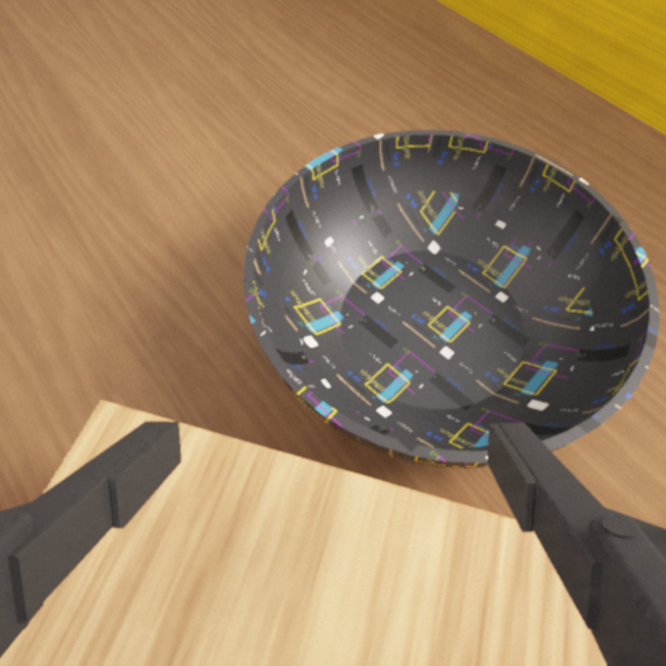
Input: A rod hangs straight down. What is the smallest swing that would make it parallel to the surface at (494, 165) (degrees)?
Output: Approx. 13 degrees
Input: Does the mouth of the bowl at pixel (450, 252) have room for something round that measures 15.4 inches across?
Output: No
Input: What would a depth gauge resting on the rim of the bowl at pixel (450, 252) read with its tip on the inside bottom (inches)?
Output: Approx. 2.2 inches
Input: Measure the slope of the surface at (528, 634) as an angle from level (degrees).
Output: Approx. 0 degrees
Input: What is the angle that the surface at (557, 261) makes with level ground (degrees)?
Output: Approx. 48 degrees
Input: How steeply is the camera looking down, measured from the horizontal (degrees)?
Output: Approx. 60 degrees
